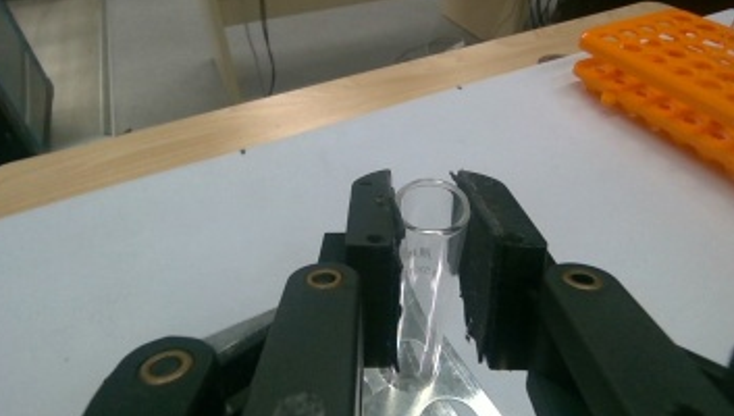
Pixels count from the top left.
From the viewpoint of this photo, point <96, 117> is 65.5 in away.
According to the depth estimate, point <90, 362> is 8.8 in from the camera.
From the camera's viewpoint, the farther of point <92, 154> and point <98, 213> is point <92, 154>.
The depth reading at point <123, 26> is 90.6 in.
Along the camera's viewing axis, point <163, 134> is 15.8 in out.
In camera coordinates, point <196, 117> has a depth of 16.5 in.
